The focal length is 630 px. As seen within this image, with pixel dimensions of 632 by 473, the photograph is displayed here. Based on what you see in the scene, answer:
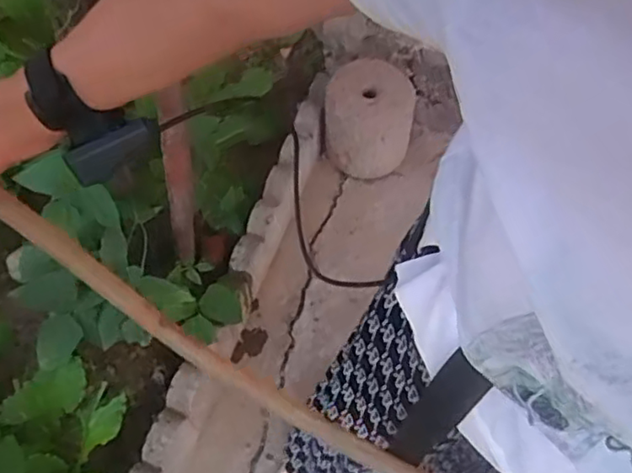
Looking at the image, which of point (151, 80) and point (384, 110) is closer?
point (151, 80)

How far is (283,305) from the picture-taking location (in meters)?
1.396

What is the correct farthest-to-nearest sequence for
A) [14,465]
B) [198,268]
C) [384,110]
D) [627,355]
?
[384,110], [198,268], [14,465], [627,355]

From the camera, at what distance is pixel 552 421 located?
1.095 ft

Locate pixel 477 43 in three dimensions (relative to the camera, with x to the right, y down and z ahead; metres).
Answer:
(0.065, -0.078, 0.250)

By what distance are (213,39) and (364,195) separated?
1.127m

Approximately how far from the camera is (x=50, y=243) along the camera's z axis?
1.672 ft

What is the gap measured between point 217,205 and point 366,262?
0.362m

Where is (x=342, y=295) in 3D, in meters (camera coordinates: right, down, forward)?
(0.059, 0.131, 1.384)

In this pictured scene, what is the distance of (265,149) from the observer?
55.67 inches

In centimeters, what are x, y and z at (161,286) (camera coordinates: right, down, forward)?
(-27.2, 8.8, 110.1)

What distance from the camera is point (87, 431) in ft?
3.438

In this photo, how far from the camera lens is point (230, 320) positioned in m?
1.235

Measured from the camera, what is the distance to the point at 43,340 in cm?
105.9

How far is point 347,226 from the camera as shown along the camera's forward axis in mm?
1486

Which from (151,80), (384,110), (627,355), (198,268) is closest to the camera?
(627,355)

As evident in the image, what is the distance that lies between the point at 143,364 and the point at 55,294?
0.256 metres

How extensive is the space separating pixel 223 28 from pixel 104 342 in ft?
2.717

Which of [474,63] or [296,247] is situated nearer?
[474,63]

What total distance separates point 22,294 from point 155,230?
332 millimetres

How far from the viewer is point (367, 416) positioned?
0.683 m

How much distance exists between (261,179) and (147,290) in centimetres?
43.0

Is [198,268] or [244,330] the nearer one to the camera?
[198,268]
